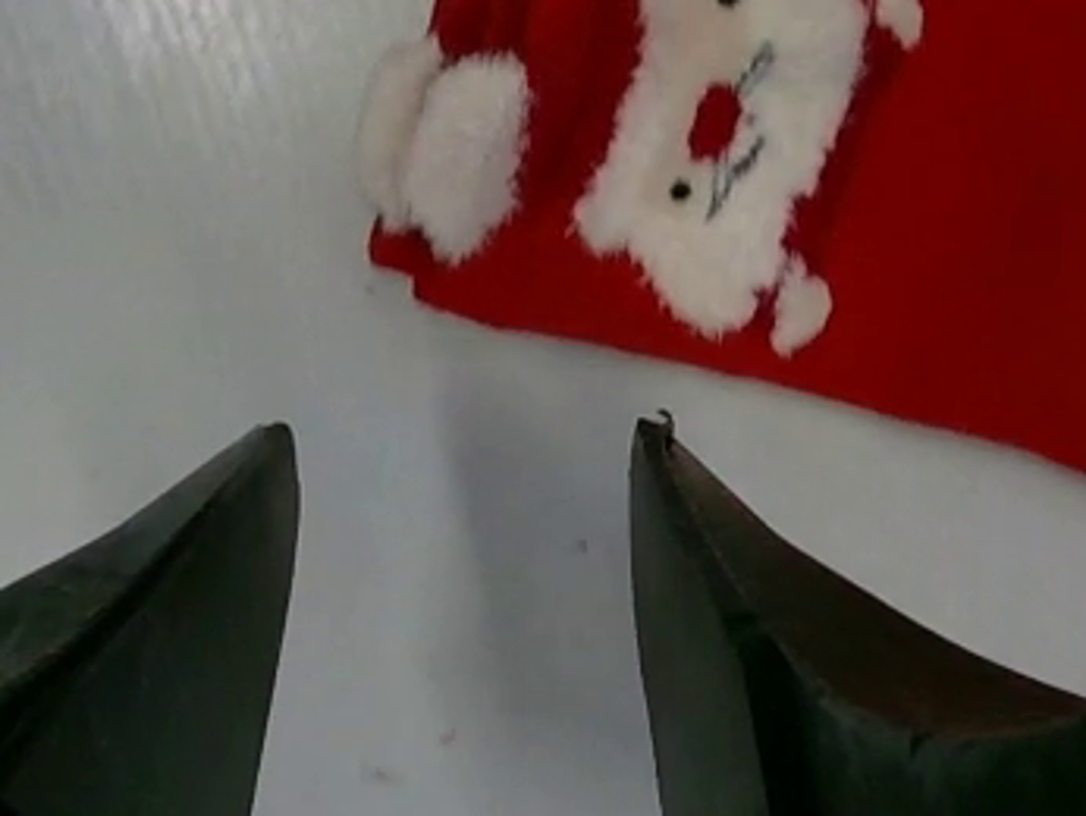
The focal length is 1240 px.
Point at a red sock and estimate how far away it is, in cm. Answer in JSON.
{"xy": [767, 108], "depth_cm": 18.2}
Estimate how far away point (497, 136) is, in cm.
17.3
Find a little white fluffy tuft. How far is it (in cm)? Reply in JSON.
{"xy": [466, 149], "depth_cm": 17.3}
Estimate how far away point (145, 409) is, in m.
0.206
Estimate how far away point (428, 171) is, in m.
0.174
